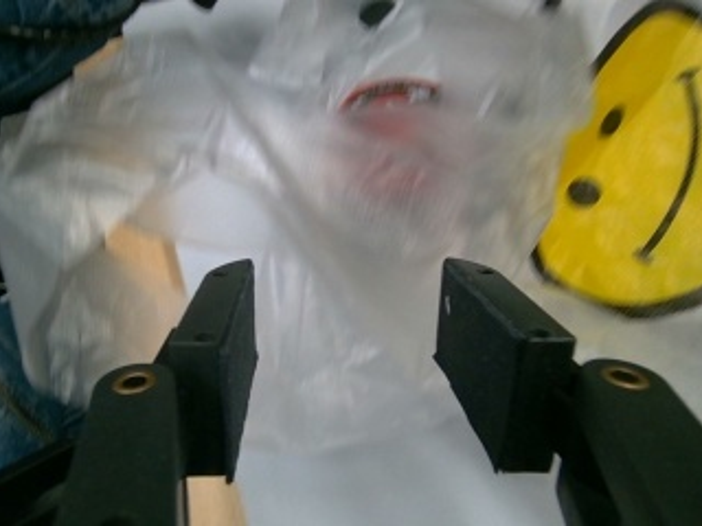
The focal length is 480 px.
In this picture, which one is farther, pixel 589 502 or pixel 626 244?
pixel 626 244

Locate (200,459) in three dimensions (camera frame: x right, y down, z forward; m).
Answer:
(-0.024, 0.032, 0.074)

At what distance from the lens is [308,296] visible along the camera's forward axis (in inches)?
10.08

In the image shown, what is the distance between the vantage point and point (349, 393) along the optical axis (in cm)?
22.9

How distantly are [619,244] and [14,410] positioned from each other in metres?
0.28

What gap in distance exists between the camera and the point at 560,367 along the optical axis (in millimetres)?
75

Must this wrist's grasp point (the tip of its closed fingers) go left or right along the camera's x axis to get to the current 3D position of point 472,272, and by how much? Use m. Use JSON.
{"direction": "right", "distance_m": 0.026}

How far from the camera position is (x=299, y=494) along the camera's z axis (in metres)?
0.20

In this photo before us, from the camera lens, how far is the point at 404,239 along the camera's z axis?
0.866ft

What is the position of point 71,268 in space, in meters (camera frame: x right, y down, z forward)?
(-0.161, 0.003, 0.260)

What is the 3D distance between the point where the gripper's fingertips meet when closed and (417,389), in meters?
0.13

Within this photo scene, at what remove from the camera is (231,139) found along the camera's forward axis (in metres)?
0.32

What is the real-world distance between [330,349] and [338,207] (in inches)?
3.33

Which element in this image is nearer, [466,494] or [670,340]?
[466,494]

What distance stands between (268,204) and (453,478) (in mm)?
179

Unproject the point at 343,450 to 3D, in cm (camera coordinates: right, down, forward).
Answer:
(-0.4, 8.4, 21.4)

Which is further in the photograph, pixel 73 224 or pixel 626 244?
pixel 73 224

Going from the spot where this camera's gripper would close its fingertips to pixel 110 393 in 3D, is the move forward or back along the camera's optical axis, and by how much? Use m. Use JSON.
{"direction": "back", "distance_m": 0.050}

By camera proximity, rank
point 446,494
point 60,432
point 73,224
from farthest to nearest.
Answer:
point 73,224
point 60,432
point 446,494

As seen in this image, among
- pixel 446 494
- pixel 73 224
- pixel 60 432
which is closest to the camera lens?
pixel 446 494

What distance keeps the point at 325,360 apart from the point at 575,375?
0.17 meters

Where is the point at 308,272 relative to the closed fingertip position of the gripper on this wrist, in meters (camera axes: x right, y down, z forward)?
(-0.022, -0.001, 0.151)

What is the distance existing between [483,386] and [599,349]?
0.18 meters

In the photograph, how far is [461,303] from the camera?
94 millimetres

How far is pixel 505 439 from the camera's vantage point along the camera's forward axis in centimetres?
7.9

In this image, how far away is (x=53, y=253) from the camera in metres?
0.26

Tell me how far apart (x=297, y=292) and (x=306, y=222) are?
0.151 ft
